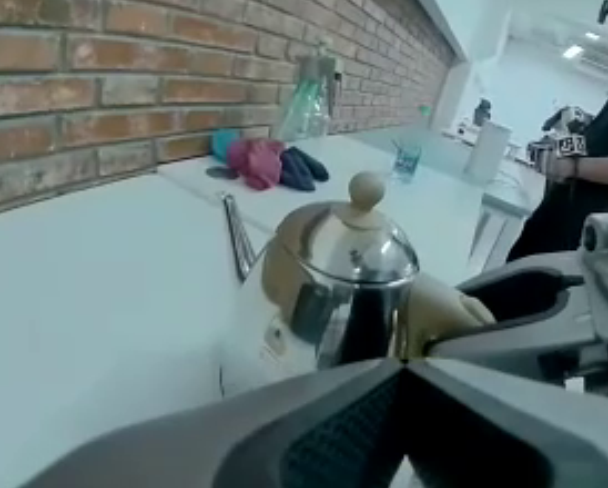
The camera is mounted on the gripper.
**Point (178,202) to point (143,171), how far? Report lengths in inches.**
approx 5.4 inches

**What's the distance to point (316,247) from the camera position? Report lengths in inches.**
Maybe 8.3 inches.

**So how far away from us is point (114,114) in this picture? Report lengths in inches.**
It's roughly 21.2 inches from the lens.

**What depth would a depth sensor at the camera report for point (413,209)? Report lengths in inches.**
Roughly 29.5 inches from the viewpoint.

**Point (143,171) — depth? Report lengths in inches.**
Roughly 25.4 inches.

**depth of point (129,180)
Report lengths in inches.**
Depth: 24.0 inches.

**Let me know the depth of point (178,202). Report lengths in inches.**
Around 22.8 inches.

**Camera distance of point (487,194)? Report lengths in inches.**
Approximately 40.9 inches.

